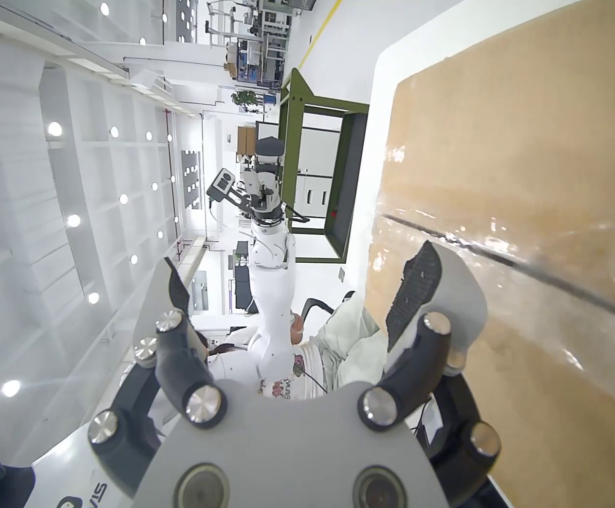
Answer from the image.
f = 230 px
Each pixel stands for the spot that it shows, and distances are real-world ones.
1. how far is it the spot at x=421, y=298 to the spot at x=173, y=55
about 20.9 feet
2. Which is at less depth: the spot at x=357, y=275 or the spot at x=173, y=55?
the spot at x=357, y=275
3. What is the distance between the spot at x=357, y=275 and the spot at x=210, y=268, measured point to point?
about 19.9 feet
